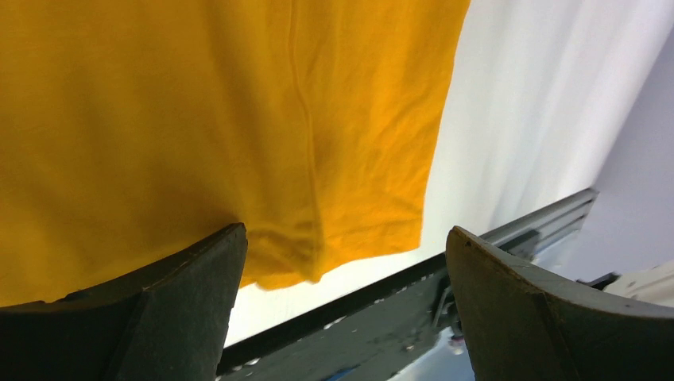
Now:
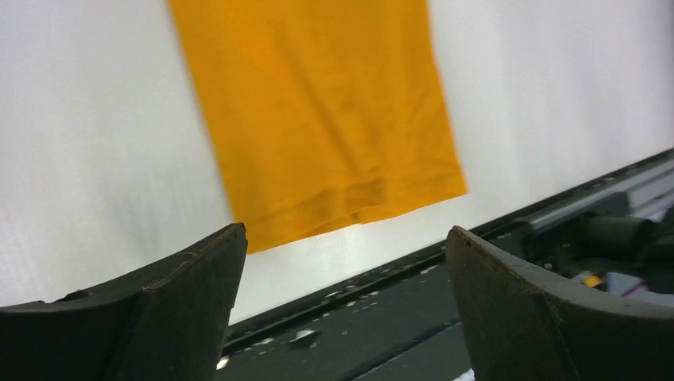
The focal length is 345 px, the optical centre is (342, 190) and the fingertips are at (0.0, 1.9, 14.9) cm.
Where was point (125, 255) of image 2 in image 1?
out of view
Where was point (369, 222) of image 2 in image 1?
[274, 289]
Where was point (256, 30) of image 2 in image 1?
out of view
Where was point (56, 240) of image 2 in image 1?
out of view
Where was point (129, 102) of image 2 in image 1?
out of view
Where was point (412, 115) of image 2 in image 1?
[390, 126]
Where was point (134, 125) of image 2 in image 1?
out of view
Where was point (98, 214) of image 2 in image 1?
out of view
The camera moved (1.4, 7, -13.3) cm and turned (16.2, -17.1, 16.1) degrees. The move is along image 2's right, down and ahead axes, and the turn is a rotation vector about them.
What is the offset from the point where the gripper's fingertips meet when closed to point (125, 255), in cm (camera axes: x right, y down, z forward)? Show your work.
Same point in image 1: out of view, so can't triangulate
Depth ≈ 21.7 cm
Right of the camera ≈ -13.8 cm
Down from the camera ≈ 4.2 cm
From the fingertips = (right, down, depth) − fingertips = (-13.8, 4.2, 21.7) − (0.0, 1.9, 14.9) = (-13.8, 2.3, 6.8) cm
Would closing now pinch that exact spot? no
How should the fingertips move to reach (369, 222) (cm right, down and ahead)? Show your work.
Same point in image 1: (274, 289)
Lens distortion: small
With the camera's turn undone = (274, 289) rotated by (-16.2, 17.1, -16.1) degrees = (425, 409)
Parallax in y = 409 − 222 = 187 px
Pixels from centre = 409 − 190 = 219 px
Depth = (focal length × move down − pixels from centre × move ahead) / parallax = (345 × 7 − 219 × (-13.3)) / 187 = (2415 − (-2912.7)) / 187 = 5327.7 / 187 = 28.5 cm
Right of the camera = (x − centre x) × depth / focal length = (369 − 342) × 28.5 / 345 = 2.2 cm
Down from the camera = (y − centre y) × depth / focal length = (222 − 190) × 28.5 / 345 = 2.6 cm
From the fingertips = (right, down, depth) − fingertips = (2.2, 2.6, 28.5) − (0.0, 1.9, 14.9) = (2.2, 0.7, 13.6) cm
Would closing now pinch that exact spot? no
